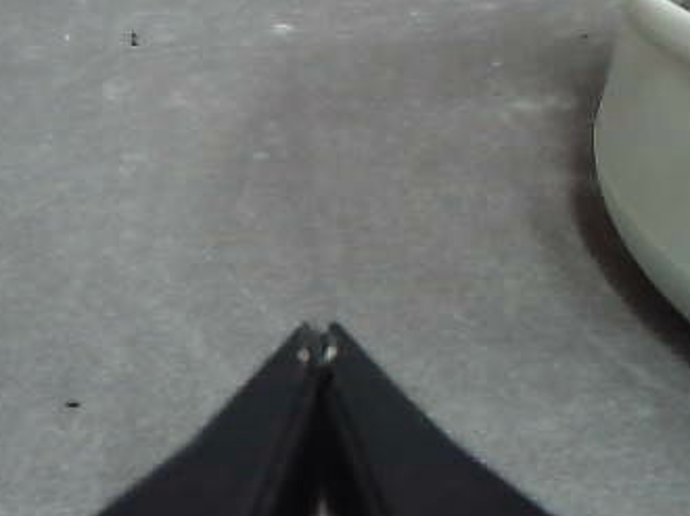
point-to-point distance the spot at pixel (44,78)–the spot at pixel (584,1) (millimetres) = 298
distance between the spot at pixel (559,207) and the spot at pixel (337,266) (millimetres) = 94
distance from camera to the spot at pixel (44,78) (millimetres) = 428
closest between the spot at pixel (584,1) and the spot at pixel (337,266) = spot at pixel (337,266)
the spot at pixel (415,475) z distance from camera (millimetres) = 91
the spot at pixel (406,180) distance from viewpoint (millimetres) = 377
